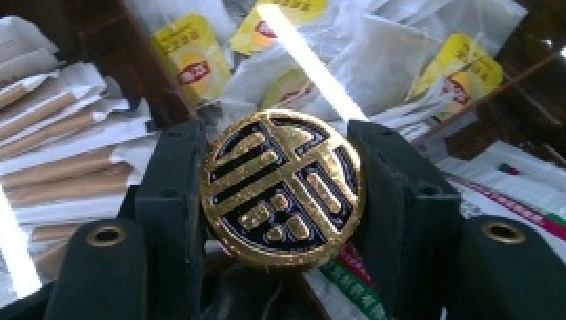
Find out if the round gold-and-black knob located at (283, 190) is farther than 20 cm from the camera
nope
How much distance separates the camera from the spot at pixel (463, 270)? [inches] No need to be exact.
about 3 in
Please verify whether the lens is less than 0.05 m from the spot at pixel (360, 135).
nope
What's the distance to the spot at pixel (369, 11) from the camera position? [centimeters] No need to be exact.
about 16 cm
